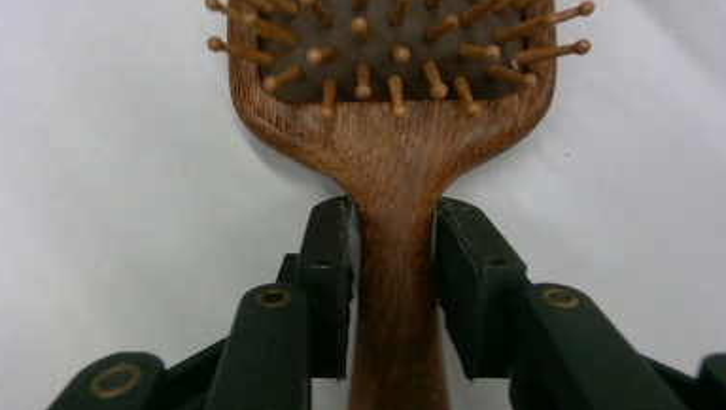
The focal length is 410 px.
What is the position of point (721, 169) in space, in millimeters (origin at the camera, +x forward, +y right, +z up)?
(118, 103, 10)

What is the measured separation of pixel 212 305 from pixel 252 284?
0.01 meters

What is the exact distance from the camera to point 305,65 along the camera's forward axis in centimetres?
8.9

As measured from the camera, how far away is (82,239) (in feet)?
0.36

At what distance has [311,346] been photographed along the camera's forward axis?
0.07 m

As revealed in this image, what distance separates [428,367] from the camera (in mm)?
88

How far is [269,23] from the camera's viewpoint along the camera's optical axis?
8.5cm

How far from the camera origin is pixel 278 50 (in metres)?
0.09

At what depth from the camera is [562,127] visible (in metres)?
0.12

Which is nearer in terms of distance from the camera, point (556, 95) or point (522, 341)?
point (522, 341)

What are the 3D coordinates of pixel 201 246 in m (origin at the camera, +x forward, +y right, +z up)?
(0.111, -0.044, -0.011)

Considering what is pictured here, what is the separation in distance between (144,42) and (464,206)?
102 millimetres

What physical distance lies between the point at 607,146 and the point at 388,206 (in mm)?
72

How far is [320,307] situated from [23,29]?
122 mm

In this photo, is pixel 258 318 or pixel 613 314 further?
pixel 613 314

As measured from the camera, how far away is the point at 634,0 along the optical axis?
0.12 metres

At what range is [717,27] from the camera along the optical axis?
4.86 inches

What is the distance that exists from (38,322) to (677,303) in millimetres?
174

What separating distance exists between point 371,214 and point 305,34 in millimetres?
41

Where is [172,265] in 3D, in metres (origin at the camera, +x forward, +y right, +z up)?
(0.110, -0.052, -0.016)

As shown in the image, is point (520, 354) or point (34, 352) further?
point (34, 352)
